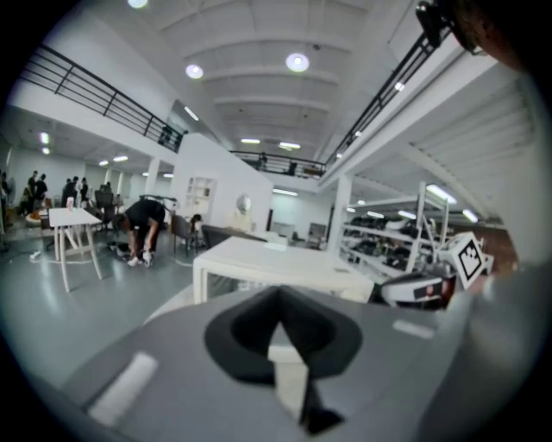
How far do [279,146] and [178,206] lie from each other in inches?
234.73

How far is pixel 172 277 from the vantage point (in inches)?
58.37

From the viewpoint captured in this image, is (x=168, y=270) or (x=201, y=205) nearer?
(x=168, y=270)

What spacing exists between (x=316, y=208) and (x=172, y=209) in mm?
5453

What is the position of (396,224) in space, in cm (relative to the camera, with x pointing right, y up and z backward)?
(149.6, -4.2, -128.9)

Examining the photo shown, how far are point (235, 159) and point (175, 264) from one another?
3334 millimetres

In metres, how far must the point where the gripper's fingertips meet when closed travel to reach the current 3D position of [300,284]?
0.166

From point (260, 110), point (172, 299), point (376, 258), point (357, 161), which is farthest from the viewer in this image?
point (260, 110)

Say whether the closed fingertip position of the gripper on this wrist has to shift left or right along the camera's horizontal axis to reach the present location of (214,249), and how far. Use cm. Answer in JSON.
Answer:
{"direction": "left", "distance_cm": 16.7}

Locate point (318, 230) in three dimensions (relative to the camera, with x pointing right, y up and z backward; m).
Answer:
(1.826, -0.372, -5.495)

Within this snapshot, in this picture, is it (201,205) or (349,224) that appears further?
(201,205)

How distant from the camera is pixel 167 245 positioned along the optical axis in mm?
2477

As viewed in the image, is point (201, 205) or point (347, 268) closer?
point (347, 268)

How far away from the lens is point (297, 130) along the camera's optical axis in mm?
5751

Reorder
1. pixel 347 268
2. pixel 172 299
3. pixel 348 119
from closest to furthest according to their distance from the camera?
1. pixel 347 268
2. pixel 172 299
3. pixel 348 119

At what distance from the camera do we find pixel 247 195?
3816 mm

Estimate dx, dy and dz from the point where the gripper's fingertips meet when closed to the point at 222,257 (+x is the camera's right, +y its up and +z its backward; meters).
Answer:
(-0.129, -0.028, -0.164)

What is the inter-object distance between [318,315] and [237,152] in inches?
240.41

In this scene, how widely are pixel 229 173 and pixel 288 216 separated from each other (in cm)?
289.3

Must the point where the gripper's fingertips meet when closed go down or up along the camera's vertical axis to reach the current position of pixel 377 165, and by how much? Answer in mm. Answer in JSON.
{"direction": "up", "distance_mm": 1291}

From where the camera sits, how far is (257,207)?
12.616ft

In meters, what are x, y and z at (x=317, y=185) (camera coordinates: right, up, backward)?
(1.606, 1.424, -4.854)

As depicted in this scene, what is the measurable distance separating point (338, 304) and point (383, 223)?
211.5cm

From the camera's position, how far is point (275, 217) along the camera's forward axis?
17.922 feet

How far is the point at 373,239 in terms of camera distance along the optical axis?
6.335ft

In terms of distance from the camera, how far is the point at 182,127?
3914 mm

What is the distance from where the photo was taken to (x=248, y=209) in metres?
3.756
